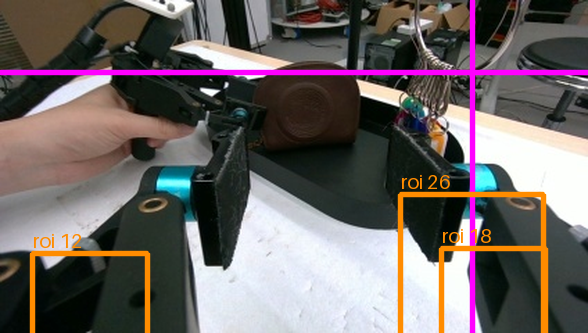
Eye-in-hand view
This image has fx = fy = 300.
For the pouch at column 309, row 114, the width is 0.092 metres.
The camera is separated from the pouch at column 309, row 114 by 0.294 metres.
